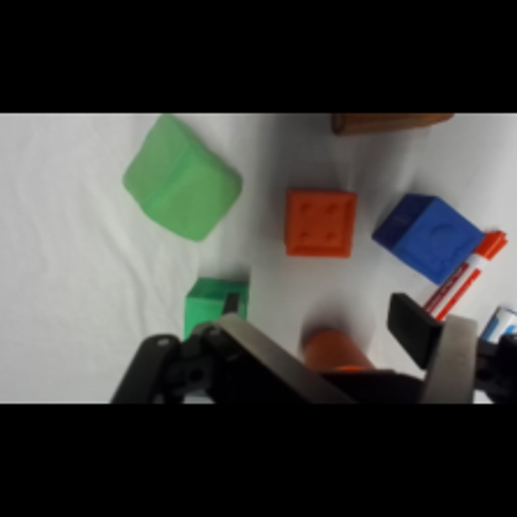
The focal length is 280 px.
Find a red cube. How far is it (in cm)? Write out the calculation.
Position in the image: (319, 222)
Endpoints: (284, 220), (351, 225)
Size in the image = √((351 − 284)² + (225 − 220)²) = 67 px
Physical size ≈ 5.7 cm
Depth = focal length × physical size ÷ size in the image = 280 × 5.7 ÷ 67 = 23.8 cm
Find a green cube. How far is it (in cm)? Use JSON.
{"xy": [215, 305], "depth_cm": 25.9}
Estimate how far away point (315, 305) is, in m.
0.312
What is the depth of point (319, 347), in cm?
28.9
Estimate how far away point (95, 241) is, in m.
0.298
